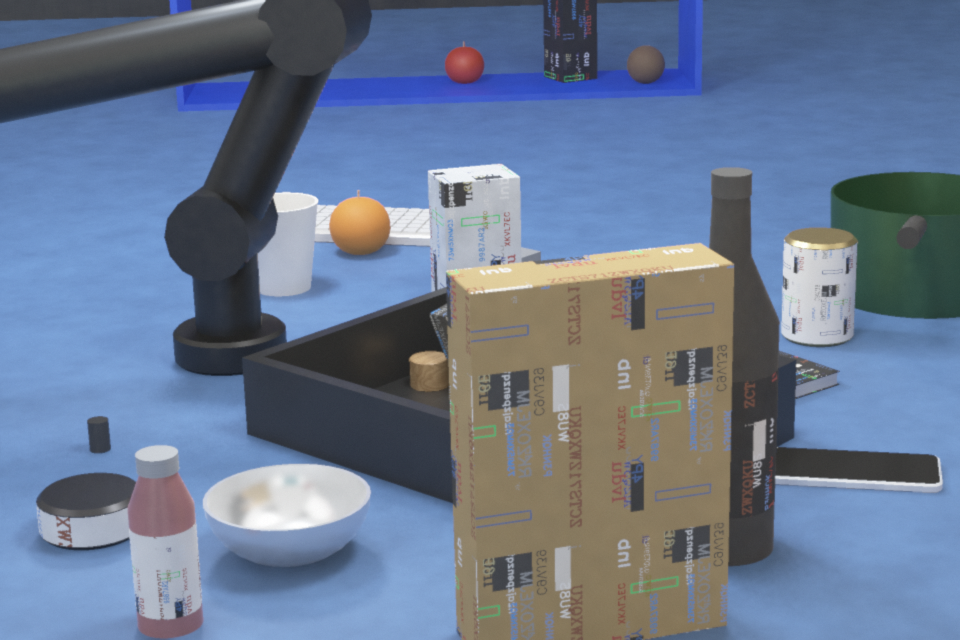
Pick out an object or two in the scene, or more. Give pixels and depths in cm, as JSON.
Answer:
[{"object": "cap", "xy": [99, 434], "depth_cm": 166.1}, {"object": "bowl", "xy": [286, 509], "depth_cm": 150.0}]

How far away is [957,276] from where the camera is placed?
196.6 centimetres

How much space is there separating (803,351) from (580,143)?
3.332ft

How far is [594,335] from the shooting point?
122.3cm

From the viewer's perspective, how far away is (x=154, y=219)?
96.85 inches

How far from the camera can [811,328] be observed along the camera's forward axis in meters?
1.891

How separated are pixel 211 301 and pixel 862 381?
0.651 meters

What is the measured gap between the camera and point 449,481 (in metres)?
1.537

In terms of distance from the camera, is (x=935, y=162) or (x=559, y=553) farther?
(x=935, y=162)

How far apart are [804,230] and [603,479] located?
0.736 metres

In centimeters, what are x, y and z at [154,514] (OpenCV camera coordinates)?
(-22.9, 13.7, 129.6)

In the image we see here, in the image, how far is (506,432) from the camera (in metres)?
1.225

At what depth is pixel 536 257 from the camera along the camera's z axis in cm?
207.8

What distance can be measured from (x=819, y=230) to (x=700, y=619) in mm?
704

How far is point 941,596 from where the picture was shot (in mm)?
1358

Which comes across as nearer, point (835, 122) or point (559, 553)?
point (559, 553)

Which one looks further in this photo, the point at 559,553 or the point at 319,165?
the point at 319,165

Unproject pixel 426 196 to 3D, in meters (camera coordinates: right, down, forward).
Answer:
(-0.074, -0.170, 2.545)
